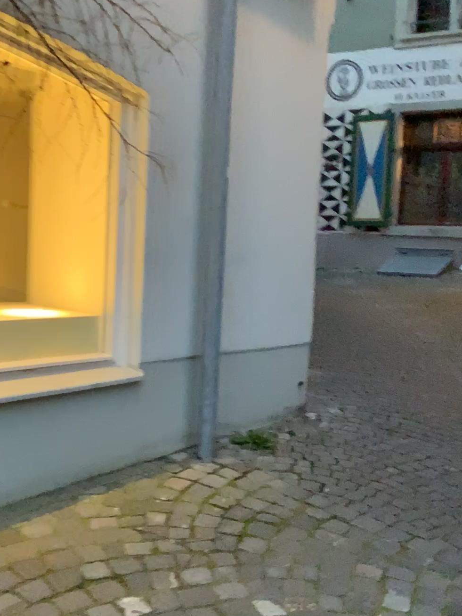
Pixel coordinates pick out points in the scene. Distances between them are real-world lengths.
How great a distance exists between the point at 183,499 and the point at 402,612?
0.95 meters

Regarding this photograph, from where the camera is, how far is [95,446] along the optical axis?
117 inches

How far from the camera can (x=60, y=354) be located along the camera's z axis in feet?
9.71

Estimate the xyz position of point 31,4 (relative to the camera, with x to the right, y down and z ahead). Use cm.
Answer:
(-60, -92, 224)

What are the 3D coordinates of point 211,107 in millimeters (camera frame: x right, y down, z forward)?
(-80, -836, 3112)

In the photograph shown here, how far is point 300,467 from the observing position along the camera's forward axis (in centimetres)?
332

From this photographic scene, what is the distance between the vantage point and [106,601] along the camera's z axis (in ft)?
6.98

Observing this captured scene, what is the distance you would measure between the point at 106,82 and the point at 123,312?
1.00m

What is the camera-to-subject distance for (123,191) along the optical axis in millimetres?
2892

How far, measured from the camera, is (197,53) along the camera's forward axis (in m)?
3.09

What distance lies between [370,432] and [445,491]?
787 millimetres

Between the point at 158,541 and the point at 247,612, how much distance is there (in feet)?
1.54

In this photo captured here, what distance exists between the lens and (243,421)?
12.2 feet

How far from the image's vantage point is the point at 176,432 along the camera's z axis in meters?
3.34

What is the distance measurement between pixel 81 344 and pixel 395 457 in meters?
1.60

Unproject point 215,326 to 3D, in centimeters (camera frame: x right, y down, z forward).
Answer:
(-7, 8, 342)

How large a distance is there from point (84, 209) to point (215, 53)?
85cm

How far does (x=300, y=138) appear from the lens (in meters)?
3.73
